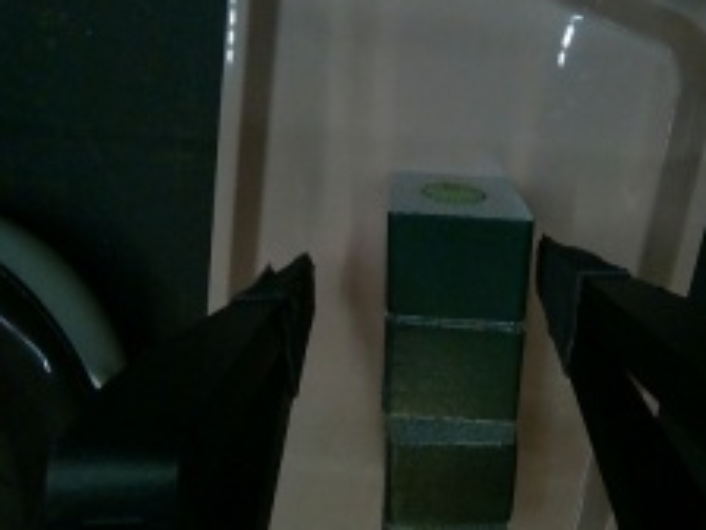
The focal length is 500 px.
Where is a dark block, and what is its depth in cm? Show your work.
Position in the image: (433, 370)
Opposite edges: (387, 367), (519, 373)
Span in pixels = √((519 - 387)² + (373 - 367)²) = 132 px
Physical span ≈ 3.2 cm
Depth = focal length · physical span / span in pixels = 500 · 3.2 / 132 = 12.1 cm
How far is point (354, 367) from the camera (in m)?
0.163
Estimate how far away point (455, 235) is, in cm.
11.6
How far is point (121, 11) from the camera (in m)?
0.140
